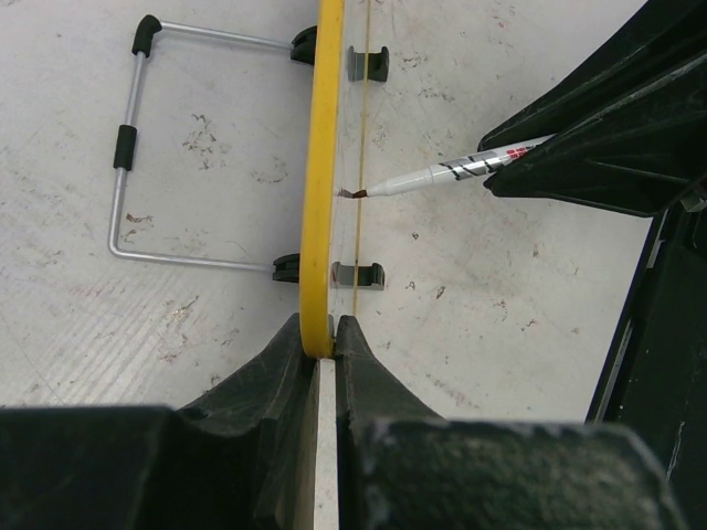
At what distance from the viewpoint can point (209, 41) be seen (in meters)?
0.321

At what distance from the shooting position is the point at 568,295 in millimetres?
389

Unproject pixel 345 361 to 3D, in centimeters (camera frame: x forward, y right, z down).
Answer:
(10.2, -0.2, 2.1)

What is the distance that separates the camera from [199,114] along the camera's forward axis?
1.013 ft

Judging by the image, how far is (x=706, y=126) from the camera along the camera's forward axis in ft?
0.621

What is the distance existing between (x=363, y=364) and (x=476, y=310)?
0.889ft

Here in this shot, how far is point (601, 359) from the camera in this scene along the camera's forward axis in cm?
38.9

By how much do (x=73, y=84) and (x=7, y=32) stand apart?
0.046m

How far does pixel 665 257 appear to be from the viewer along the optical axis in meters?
0.430

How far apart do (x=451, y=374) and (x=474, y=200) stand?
13.5cm

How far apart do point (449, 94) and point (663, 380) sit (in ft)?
0.984

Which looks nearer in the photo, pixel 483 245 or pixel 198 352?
pixel 198 352

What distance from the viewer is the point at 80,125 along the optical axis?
0.281 metres

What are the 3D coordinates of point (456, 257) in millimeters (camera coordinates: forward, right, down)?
(358, 77, -5)

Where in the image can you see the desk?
[9, 254]

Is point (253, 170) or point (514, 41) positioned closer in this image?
point (253, 170)

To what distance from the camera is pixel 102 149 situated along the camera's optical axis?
0.929ft

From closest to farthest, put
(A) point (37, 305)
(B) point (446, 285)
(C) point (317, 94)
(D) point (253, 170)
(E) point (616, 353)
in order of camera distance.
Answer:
(C) point (317, 94), (A) point (37, 305), (D) point (253, 170), (B) point (446, 285), (E) point (616, 353)
